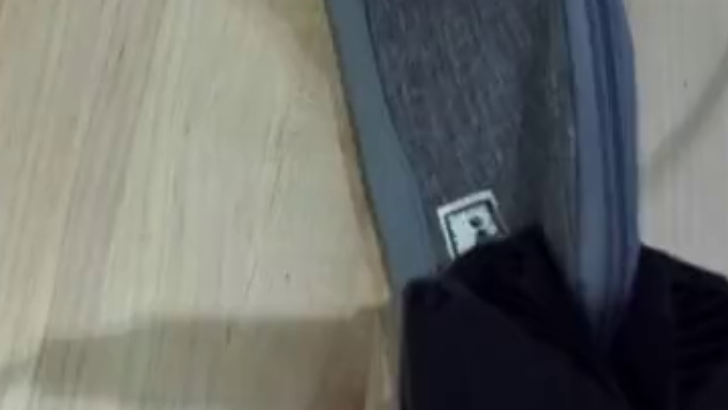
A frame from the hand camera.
- What is the direct line distance between the point at <475, 108> and the bag at <471, 47>, in cm?
= 1.7
- Checking: how far is the bag at <471, 47> from my camera right now, in cm?
= 20.1
- depth of the point at <25, 339>
Measure in cm.
= 24.2
- What's the depth to the point at <704, 19>, in cm?
= 28.5
